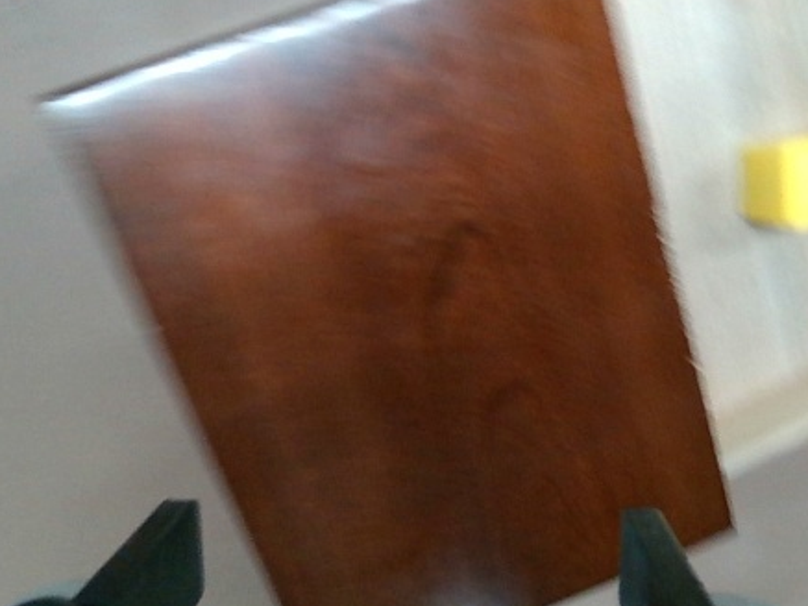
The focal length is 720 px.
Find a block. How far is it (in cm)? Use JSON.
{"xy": [801, 183], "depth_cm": 43.5}
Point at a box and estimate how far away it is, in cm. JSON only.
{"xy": [407, 298], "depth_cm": 35.4}
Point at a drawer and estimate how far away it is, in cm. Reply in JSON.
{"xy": [759, 78], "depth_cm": 46.0}
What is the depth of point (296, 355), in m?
0.35
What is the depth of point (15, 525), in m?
0.56
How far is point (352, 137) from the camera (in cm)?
33.2
